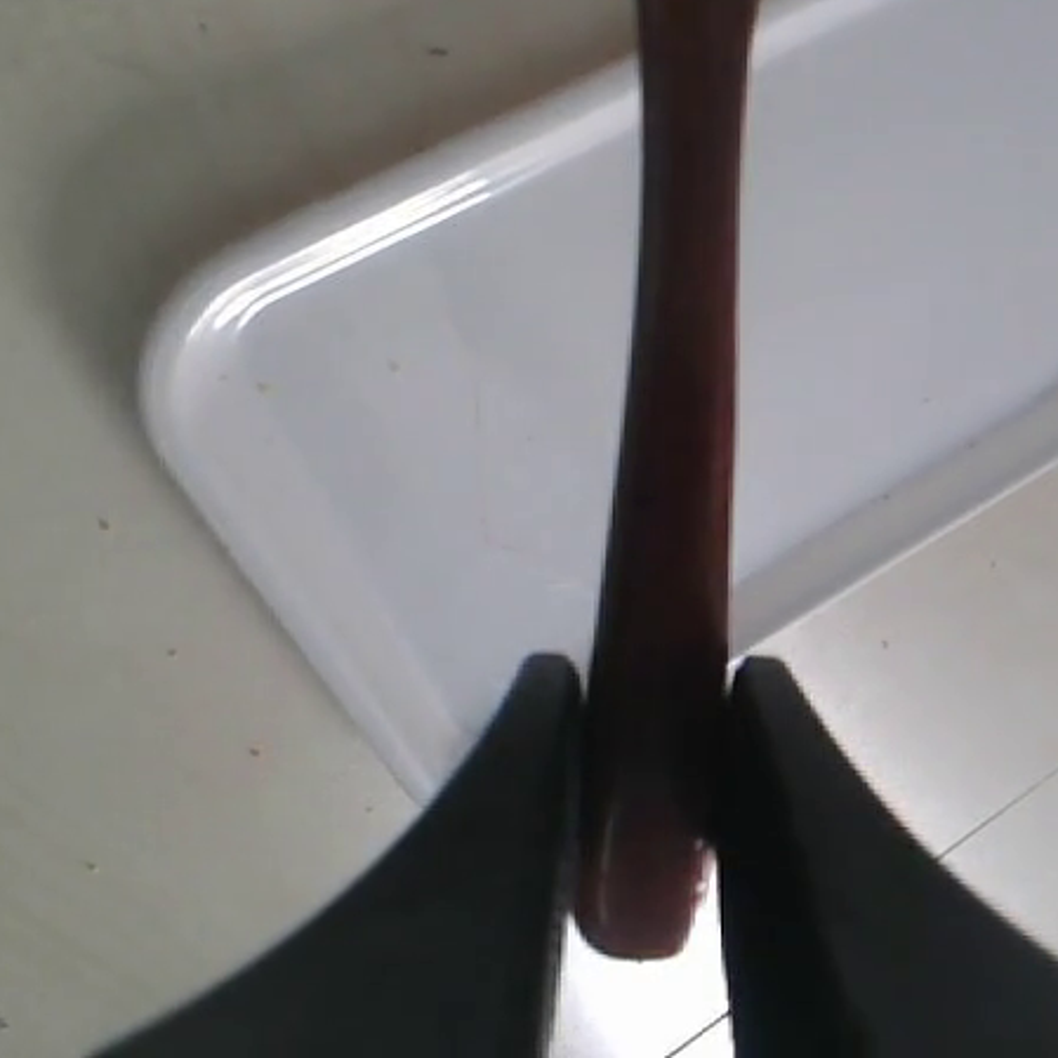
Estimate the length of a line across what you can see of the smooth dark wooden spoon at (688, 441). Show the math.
True size ≈ 1.0 cm
Opposite edges: (623, 438), (734, 444)
Size in the image = √((734 - 623)² + (444 - 438)²) = 111 px
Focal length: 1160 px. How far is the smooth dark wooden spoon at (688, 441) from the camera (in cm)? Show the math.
Depth = focal length × true size / size in the image = 1160 × 1.0 / 111 = 10.5 cm
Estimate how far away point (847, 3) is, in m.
0.242
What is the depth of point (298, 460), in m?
0.240
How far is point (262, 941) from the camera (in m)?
0.327
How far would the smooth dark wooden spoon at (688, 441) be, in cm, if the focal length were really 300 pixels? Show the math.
Depth = focal length × true size / size in the image = 300 × 1.0 / 111 = 2.7 cm
